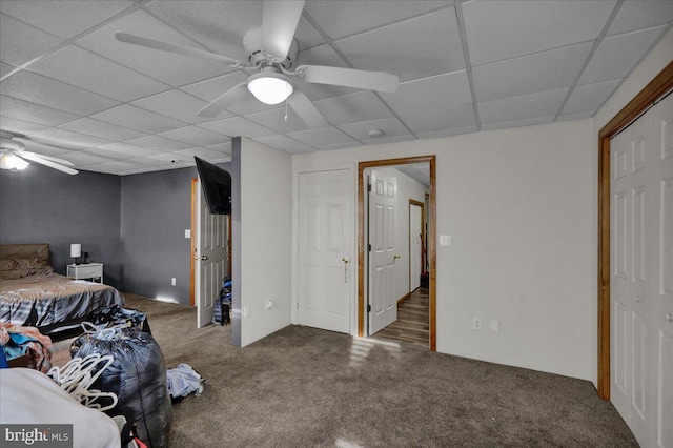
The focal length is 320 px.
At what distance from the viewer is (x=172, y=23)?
155 cm

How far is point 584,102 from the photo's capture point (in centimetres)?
247

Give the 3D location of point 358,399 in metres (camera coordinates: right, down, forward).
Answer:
(0.17, 1.37, 2.47)

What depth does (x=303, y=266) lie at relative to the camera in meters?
4.26

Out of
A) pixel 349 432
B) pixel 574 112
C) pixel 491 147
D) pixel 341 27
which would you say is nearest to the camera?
pixel 341 27

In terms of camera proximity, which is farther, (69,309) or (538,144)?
(69,309)

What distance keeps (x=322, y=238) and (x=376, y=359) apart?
1.61 metres

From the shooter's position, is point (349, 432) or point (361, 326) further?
point (361, 326)

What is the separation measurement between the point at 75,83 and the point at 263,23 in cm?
184

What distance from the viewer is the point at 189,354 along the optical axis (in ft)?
10.7

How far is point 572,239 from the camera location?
288 cm

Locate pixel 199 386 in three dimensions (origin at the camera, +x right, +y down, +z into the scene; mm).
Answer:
(-1087, 1286, 2506)

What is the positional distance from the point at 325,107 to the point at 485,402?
2659 millimetres

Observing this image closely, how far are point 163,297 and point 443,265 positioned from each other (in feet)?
15.6

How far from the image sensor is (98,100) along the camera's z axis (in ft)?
8.16

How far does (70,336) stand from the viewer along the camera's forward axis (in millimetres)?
3881

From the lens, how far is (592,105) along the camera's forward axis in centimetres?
253

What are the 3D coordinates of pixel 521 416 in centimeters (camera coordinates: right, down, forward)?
(132, 138, 227)

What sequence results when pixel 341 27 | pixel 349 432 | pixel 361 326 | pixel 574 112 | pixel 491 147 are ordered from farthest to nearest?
pixel 361 326 > pixel 491 147 > pixel 574 112 > pixel 349 432 > pixel 341 27

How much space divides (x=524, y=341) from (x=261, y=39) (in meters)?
3.33

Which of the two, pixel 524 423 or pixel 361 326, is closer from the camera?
pixel 524 423

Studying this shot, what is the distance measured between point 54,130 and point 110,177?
3.05 metres

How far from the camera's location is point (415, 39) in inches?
65.5
